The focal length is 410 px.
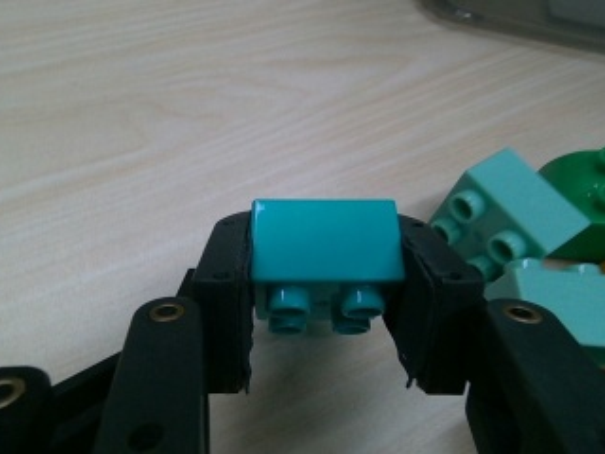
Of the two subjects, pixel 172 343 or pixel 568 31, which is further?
pixel 568 31

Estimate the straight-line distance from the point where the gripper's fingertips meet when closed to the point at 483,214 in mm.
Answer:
51

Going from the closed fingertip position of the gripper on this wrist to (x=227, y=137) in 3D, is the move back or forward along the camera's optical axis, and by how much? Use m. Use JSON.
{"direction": "forward", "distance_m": 0.046}

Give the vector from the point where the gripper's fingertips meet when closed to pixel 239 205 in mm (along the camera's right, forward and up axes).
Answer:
(-27, 31, 15)

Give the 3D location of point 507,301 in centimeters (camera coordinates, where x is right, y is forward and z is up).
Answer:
(3.7, 7.6, -1.3)

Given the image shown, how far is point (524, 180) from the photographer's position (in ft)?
0.401

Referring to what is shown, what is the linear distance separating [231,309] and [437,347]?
1.53 inches

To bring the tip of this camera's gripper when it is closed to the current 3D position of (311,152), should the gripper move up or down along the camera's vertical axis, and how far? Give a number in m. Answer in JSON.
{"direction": "up", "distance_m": 0.037}

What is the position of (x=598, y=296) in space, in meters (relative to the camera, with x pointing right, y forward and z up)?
(0.073, 0.104, -0.017)

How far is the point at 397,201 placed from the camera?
0.153 meters

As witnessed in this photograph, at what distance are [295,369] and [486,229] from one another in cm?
7.0

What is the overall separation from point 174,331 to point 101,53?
16.0cm

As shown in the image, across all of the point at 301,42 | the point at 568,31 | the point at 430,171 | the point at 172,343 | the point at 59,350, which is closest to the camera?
the point at 172,343

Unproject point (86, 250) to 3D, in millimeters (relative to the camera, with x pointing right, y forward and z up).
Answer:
(-70, 130, -8)

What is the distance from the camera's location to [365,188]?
0.508ft

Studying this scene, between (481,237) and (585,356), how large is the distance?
68mm

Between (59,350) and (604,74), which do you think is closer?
(59,350)

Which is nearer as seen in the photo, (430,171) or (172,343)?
(172,343)

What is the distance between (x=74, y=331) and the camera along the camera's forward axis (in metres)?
0.117

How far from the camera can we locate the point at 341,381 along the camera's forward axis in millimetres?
118

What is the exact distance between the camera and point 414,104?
0.180 meters

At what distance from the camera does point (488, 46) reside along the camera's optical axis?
0.681ft

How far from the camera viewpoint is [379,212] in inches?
3.70

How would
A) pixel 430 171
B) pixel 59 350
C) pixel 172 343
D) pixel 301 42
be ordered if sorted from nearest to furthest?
pixel 172 343, pixel 59 350, pixel 430 171, pixel 301 42

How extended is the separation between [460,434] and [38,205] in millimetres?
150

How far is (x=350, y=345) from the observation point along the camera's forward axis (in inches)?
4.89

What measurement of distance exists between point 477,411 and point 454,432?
0.050 m
